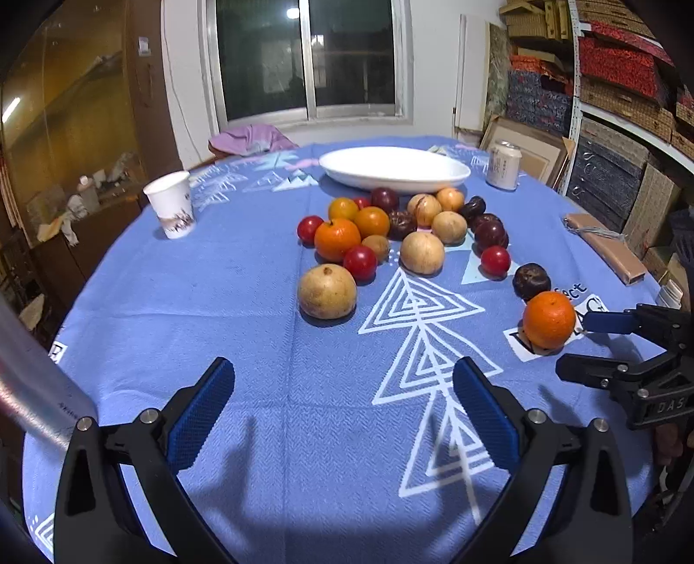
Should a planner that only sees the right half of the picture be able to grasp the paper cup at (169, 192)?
no
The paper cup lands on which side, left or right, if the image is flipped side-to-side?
right
